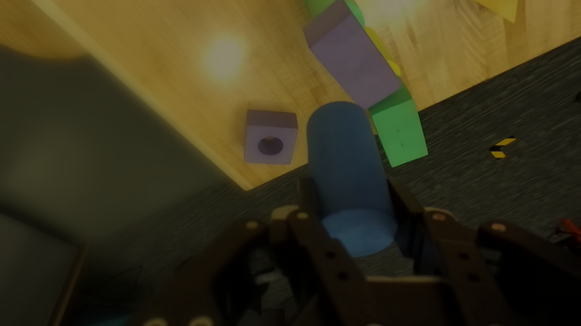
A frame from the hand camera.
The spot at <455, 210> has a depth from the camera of 9 ft.
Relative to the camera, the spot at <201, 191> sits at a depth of 8 ft.
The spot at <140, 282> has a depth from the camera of 9 ft.
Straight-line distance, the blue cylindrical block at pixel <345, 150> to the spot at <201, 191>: 8 ft.
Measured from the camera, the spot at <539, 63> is 6 ft away.
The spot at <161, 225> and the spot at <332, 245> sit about 8 ft from each other.
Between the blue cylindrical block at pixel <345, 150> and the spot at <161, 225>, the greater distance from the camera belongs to the spot at <161, 225>.
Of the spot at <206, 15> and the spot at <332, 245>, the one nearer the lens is the spot at <332, 245>.
